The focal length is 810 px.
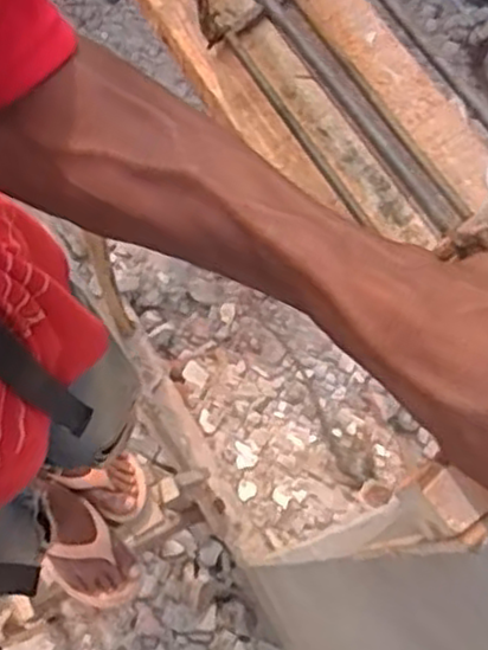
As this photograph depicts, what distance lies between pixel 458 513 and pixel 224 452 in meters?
2.41

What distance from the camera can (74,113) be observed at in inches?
13.35

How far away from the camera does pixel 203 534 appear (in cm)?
268.1

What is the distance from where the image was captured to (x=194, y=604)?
8.682 feet

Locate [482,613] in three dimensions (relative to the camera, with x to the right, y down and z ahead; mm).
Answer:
(147, 177, 551)

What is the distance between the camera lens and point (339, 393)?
290.4cm

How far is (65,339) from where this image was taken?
1.901 feet

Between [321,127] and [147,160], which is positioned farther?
[321,127]

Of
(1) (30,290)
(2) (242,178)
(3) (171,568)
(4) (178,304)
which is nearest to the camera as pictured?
(2) (242,178)

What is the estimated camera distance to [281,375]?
9.517 ft

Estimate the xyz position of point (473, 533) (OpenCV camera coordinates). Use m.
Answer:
(0.117, 0.106, 0.451)

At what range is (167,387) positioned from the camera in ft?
9.54

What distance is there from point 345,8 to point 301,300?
25.1 cm

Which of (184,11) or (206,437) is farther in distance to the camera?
(206,437)

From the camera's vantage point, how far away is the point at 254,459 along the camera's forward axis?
2812 mm

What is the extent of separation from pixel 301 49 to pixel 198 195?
0.21 metres

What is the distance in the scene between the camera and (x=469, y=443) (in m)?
0.31

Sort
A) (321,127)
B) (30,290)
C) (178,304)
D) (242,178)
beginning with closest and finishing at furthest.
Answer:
(242,178), (321,127), (30,290), (178,304)

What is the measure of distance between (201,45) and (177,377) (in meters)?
2.48

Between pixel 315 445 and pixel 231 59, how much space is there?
2455 mm

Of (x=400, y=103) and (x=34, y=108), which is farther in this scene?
(x=400, y=103)

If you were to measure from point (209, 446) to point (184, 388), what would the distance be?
8.55 inches

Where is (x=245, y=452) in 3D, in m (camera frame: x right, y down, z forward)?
(0.001, 0.425, 2.828)
